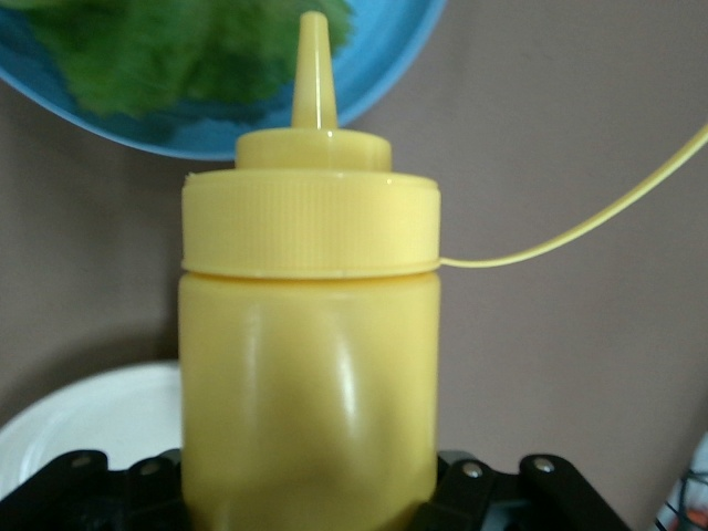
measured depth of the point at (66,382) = 21.9 centimetres
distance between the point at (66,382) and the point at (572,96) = 30.8 centimetres
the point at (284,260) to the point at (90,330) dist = 18.1 centimetres
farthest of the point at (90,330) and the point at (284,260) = the point at (90,330)
